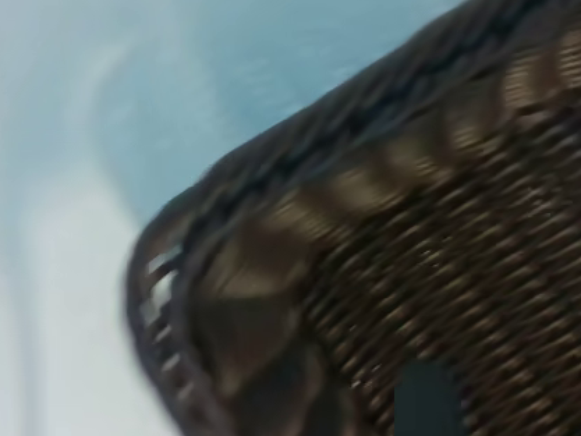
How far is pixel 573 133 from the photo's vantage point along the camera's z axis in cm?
24.2

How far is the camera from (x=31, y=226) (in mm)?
239

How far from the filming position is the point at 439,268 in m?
0.24

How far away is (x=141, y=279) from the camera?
23.8cm

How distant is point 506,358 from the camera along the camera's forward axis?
247 mm

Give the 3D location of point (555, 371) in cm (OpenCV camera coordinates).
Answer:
(9.0, 5.2, 24.8)

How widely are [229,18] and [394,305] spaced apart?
111 millimetres

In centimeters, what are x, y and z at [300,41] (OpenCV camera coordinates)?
(0.3, -5.8, 23.5)

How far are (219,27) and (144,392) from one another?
0.12m

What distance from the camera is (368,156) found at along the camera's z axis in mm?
232

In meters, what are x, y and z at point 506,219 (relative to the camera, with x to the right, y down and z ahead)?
(0.073, 0.000, 0.243)

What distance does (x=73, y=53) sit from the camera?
0.764 feet

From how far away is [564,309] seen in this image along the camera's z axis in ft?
0.81

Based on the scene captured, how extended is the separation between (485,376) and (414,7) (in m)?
0.13

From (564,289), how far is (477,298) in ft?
0.10

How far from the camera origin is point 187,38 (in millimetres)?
235

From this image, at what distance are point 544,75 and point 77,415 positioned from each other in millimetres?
191

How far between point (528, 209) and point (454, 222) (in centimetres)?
2.6
